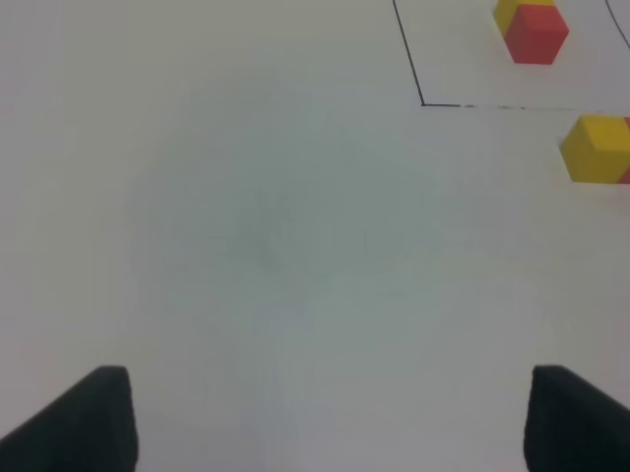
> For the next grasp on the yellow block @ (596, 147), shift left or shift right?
That's right.
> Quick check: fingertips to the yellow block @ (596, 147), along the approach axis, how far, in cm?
36.4 cm or so.
